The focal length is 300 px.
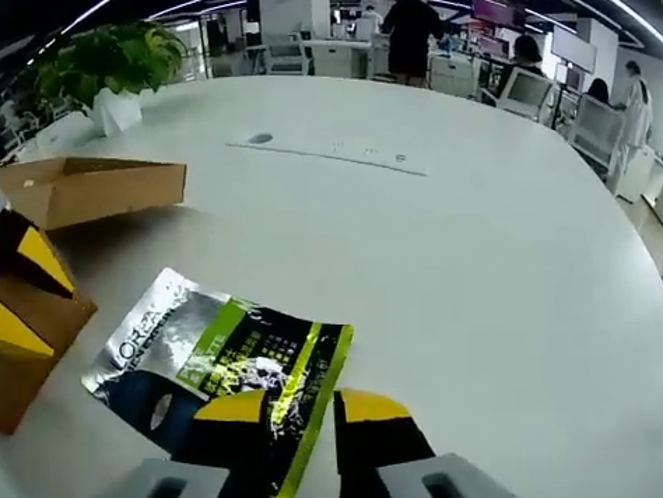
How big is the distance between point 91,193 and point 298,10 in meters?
5.563

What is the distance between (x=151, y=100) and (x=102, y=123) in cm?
37.1

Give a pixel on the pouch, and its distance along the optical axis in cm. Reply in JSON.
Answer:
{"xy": [225, 351], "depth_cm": 17.2}

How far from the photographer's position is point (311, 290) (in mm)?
214

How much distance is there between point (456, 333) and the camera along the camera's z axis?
0.188 meters

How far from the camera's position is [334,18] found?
14.147 ft

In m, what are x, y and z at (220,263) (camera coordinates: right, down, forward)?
(-0.092, 0.012, 0.231)

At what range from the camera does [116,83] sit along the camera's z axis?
0.426 metres

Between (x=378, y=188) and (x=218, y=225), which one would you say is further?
(x=378, y=188)

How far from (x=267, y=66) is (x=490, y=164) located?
318.1cm

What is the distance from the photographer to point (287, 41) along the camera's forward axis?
256.9 cm

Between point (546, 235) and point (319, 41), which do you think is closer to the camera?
point (546, 235)

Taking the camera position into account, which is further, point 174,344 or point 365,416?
point 174,344

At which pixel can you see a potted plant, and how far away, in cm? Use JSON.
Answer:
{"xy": [113, 65], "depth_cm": 41.3}

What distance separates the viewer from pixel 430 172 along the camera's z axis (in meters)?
0.360

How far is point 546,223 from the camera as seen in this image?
296 mm

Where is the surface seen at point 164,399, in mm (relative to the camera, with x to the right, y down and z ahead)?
(-101, 92, 142)

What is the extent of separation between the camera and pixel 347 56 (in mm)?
2490

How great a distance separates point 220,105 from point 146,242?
0.510m
